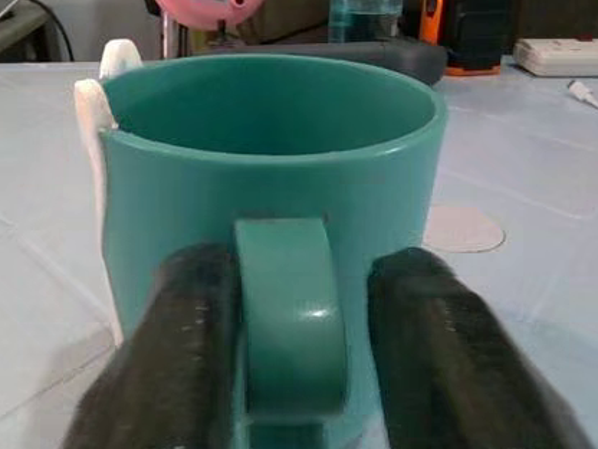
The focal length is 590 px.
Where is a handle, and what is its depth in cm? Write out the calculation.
Location: (293, 318)
Edge pixels: (245, 376), (347, 373)
Apparent span = √((347 − 245)² + (376 − 373)²) = 102 px
Real span ≈ 1.5 cm
Depth = focal length × real span / apparent span = 590 × 1.5 / 102 = 8.7 cm
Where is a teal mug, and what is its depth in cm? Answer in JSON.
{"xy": [286, 189], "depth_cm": 10.7}
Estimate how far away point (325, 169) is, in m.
0.106
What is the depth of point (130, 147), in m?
0.116
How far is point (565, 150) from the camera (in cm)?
36.9
